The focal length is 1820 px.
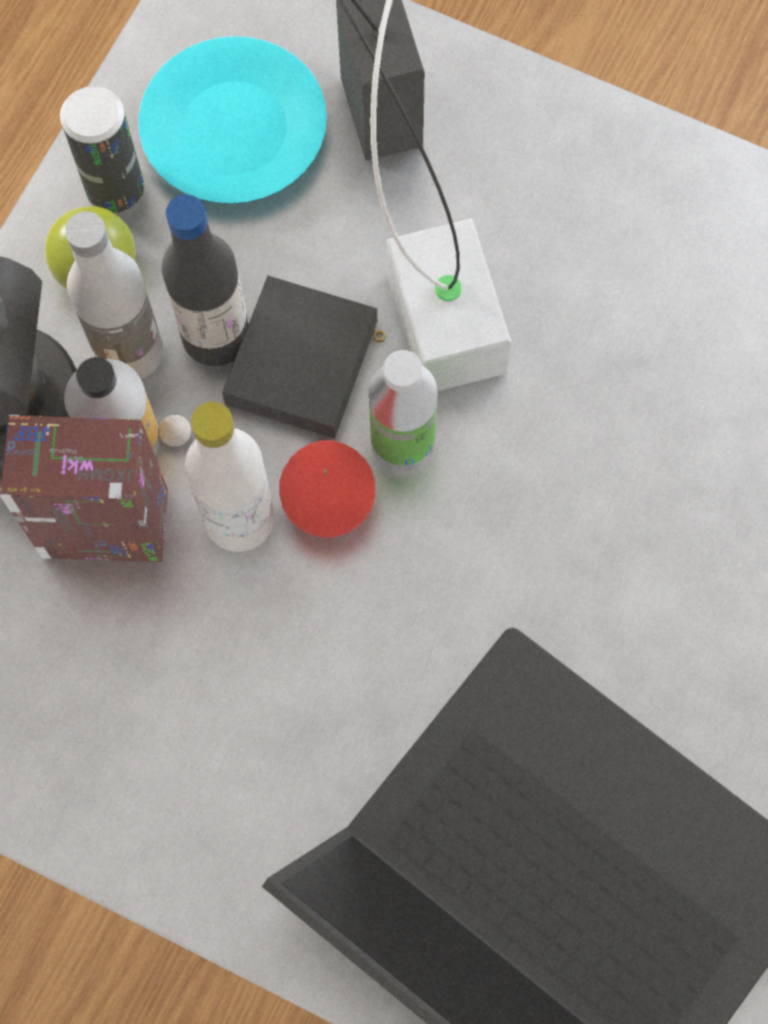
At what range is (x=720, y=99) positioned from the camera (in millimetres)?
2409

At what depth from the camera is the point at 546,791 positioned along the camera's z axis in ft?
4.76

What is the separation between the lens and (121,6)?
246.2 centimetres

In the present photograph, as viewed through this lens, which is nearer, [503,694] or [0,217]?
[503,694]

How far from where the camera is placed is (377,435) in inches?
58.81

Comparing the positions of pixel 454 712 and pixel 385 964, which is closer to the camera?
pixel 385 964

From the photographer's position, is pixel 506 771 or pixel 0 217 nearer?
pixel 506 771

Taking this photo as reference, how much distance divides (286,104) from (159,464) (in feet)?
1.18

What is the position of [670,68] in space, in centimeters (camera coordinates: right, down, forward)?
(38.2, -59.2, 242.4)

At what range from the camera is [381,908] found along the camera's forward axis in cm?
133.6

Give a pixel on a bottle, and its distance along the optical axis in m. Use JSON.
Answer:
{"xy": [402, 412], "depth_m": 1.432}

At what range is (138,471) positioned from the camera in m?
1.38

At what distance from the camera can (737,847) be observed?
143.7cm

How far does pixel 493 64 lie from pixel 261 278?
0.30 m

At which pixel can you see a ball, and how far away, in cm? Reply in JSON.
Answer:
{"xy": [174, 430], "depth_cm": 153.5}

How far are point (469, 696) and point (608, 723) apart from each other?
0.375ft

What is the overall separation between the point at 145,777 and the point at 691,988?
462 millimetres

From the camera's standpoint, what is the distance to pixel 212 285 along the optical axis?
1.44 m

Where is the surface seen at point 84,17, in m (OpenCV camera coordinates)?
(-0.405, -0.669, 2.457)
